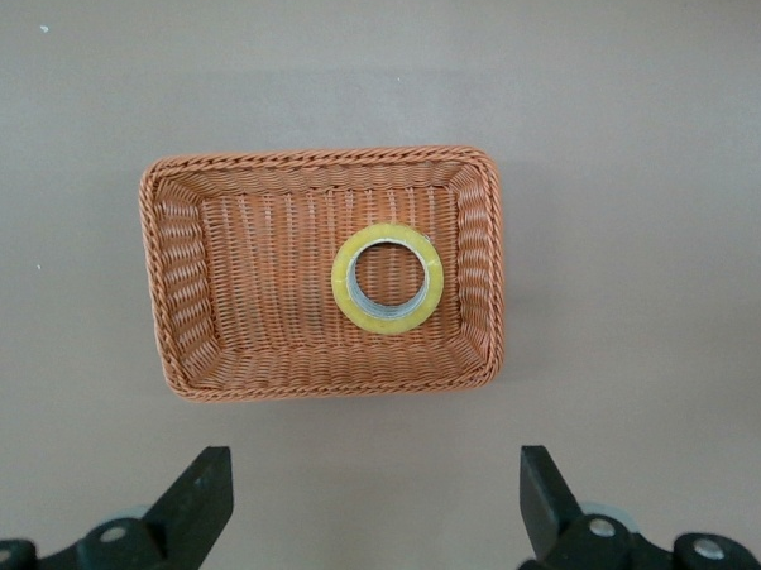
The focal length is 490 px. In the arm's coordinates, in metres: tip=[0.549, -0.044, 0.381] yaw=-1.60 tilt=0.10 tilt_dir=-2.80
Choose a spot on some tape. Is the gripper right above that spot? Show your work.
Tape: at (377, 317)
Spot straight below the gripper: (386, 268)
Offset right in the picture ≈ -0.011 m
Offset up in the picture ≈ -0.042 m
Picture right, in the arm's axes = (cos(yaw), sin(yaw)) = (cos(-1.60), sin(-1.60)) = (-0.029, -1.000)
Picture up, in the arm's axes = (-sin(yaw), cos(yaw)) = (1.000, -0.029)
Move = offset right × picture right + offset up × picture up = -0.011 × (-0.029, -1.000) + (-0.042) × (1.000, -0.029) = (-0.042, 0.012) m
New position = tip + move = (0.549, -0.044) + (-0.042, 0.012) = (0.507, -0.032) m
Distance to move = √((-0.042)² + 0.012²) = 0.044 m
Lined up (within 0.02 m)? 0.044 ≥ 0.02, so no
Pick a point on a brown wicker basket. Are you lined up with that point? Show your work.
Brown wicker basket: at (245, 229)
Spot straight below the gripper: (386, 268)
Offset right in the picture ≈ -0.148 m
Offset up in the picture ≈ 0.046 m
Picture right, in the arm's axes = (cos(yaw), sin(yaw)) = (cos(-1.60), sin(-1.60)) = (-0.029, -1.000)
Picture up, in the arm's axes = (-sin(yaw), cos(yaw)) = (1.000, -0.029)
Move = offset right × picture right + offset up × picture up = -0.148 × (-0.029, -1.000) + 0.046 × (1.000, -0.029) = (0.050, 0.147) m
New position = tip + move = (0.549, -0.044) + (0.050, 0.147) = (0.599, 0.103) m
Distance to move = √(0.050² + 0.147²) = 0.155 m
Lined up (within 0.02 m)? 0.155 ≥ 0.02, so no
